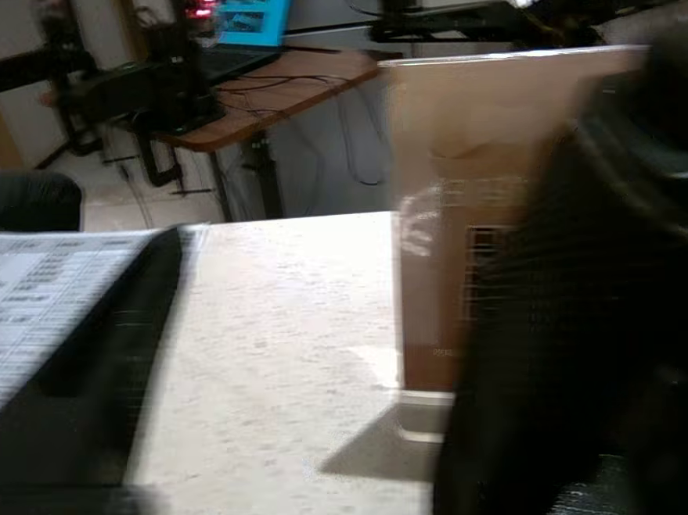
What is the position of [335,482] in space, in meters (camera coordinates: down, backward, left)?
(0.098, -0.218, 0.004)

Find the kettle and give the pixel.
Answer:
[610,295]

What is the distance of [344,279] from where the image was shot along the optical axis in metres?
0.343

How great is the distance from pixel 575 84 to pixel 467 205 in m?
0.055

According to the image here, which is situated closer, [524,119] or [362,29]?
[524,119]

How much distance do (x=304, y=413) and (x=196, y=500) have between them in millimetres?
63

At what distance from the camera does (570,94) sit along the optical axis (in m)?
0.175

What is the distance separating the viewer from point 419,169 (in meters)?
0.198

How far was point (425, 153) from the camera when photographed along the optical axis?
19.4 cm

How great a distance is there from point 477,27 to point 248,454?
3.685ft

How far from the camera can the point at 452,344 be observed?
0.230 metres

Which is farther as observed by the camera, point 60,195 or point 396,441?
point 60,195

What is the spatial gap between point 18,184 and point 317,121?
2.612 feet

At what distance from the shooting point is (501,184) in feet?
0.634

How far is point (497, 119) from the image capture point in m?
0.185

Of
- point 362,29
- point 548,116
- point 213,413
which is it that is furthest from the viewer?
point 362,29

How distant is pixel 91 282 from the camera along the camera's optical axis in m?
0.364

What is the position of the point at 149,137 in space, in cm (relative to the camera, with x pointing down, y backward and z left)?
(-19.4, -81.7, 31.6)
